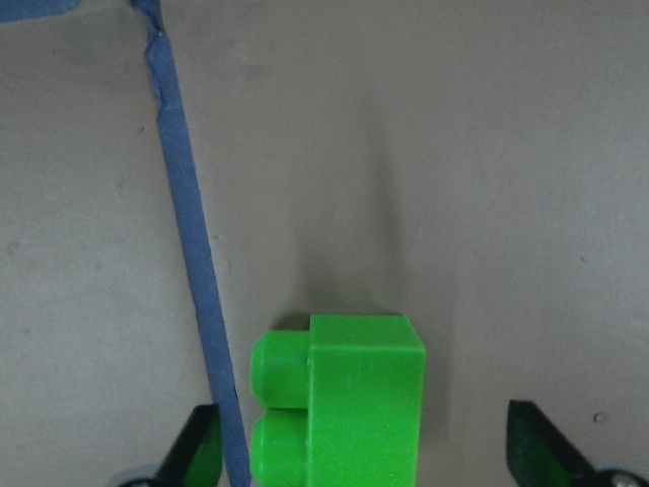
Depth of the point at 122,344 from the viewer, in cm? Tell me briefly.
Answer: The range from the camera to the point at 122,344 is 18.3cm.
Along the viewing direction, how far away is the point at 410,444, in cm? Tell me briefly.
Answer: The point at 410,444 has a depth from the camera of 15.7cm.
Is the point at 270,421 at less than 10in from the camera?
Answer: Yes
